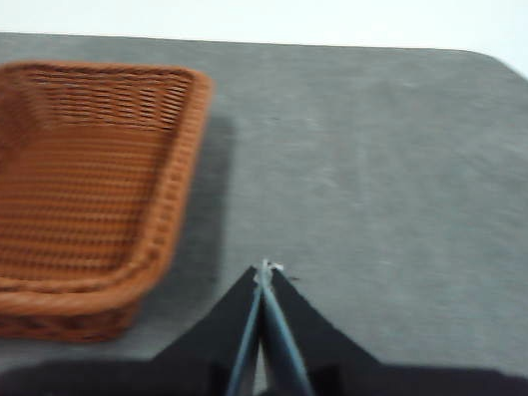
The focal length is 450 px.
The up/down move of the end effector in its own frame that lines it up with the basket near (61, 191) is 5.1 cm down.
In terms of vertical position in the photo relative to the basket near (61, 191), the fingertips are further down.
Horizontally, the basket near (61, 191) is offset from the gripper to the left.
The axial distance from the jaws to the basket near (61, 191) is 20.0 cm.
